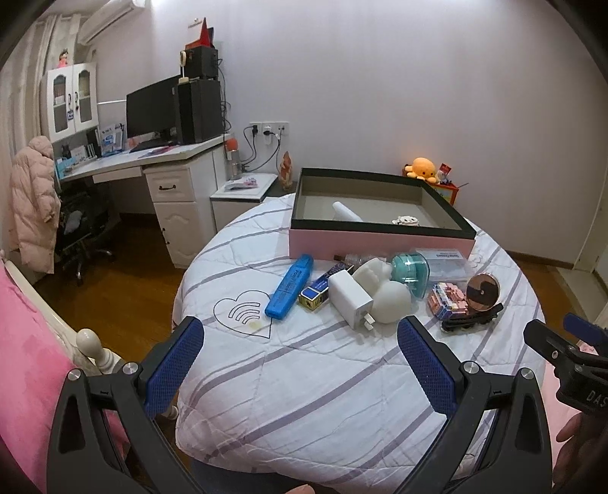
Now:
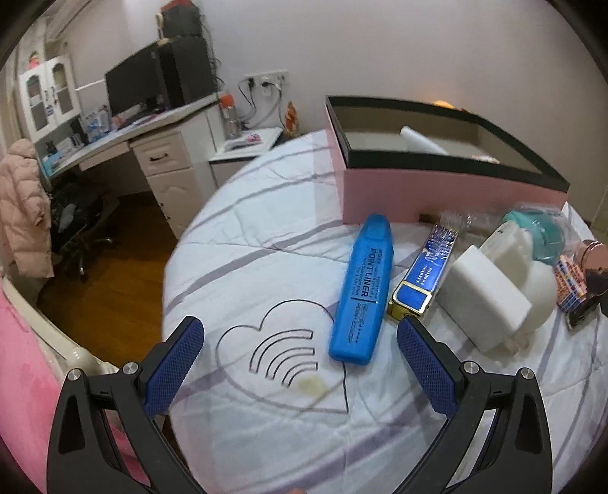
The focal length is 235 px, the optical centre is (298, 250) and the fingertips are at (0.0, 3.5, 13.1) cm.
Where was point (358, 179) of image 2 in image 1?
[296, 234]
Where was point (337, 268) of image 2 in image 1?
[279, 279]
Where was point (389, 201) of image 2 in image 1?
[316, 248]
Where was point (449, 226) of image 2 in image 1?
[348, 262]
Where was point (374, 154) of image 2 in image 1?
[307, 221]
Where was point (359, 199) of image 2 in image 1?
[298, 245]
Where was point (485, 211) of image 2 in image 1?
[378, 254]
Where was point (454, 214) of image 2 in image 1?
[354, 256]
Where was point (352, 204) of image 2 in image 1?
[293, 248]
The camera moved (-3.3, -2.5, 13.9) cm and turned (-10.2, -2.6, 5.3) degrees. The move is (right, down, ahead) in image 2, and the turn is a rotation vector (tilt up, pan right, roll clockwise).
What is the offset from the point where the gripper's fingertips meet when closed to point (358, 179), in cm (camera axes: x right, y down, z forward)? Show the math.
Match in image 1: (296, 234)
Lens distortion: small
Corrected for the turn = (296, 234) rotated by (10.2, 2.6, -5.3) degrees = (303, 191)
Shift in x = 303 - 358 = -55 px
Pixels from centre = 303 - 298 = 5 px
Depth = (focal length * move right - pixels from centre * move ahead) / shift = (235 * (-3.3) - 5 * 13.9) / (-55) = (-775.5 - 69.5) / (-55) = -845 / (-55) = 15.4 cm
Right of the camera: about 4.2 cm
Down from the camera: about -4.9 cm
From the fingertips = (right, down, depth) - fingertips = (4.2, -4.9, 15.4) - (0.0, 3.5, 13.1) = (4.2, -8.4, 2.3) cm
Is that point where the fingertips would close? no
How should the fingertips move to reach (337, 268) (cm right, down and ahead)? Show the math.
Match in image 1: (279, 279)
Lens distortion: small
Corrected for the turn = (279, 279) rotated by (10.2, 2.6, -5.3) degrees = (291, 238)
Shift in x = 291 - 337 = -46 px
Pixels from centre = 291 - 298 = -7 px
Depth = (focal length * move right - pixels from centre * move ahead) / shift = (235 * (-3.3) - (-7) * 13.9) / (-46) = (-775.5 - (-97.3)) / (-46) = -678.2 / (-46) = 14.7 cm
Right of the camera = (x - centre x) * depth / focal length = (337 - 298) * 14.7 / 235 = 2.4 cm
Down from the camera = (y - centre y) * depth / focal length = (268 - 250) * 14.7 / 235 = 1.1 cm
From the fingertips = (right, down, depth) - fingertips = (2.4, 1.1, 14.7) - (0.0, 3.5, 13.1) = (2.4, -2.4, 1.6) cm
Is that point where the fingertips would close? no
